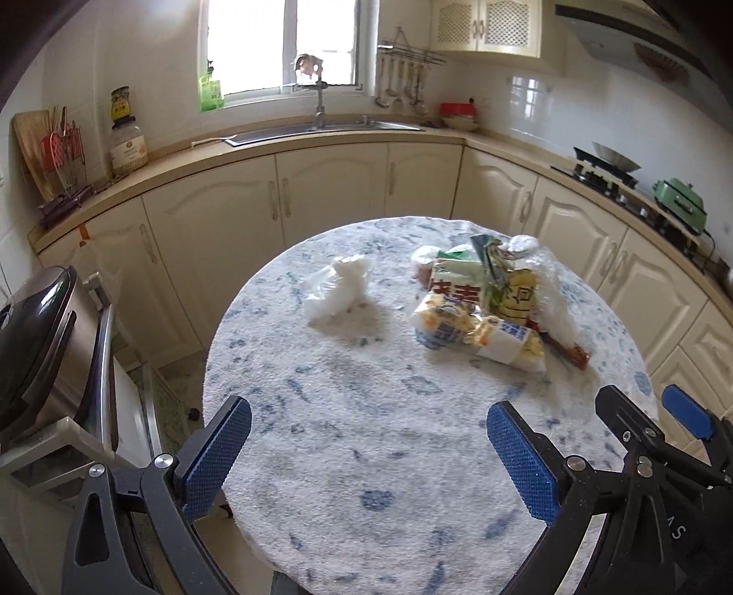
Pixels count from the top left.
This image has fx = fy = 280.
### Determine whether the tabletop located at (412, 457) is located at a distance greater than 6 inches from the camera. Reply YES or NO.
YES

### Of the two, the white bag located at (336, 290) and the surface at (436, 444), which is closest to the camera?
the surface at (436, 444)

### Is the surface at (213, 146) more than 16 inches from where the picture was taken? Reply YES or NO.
YES

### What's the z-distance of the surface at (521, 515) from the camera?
6.9 inches

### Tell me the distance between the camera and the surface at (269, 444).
8.8 inches

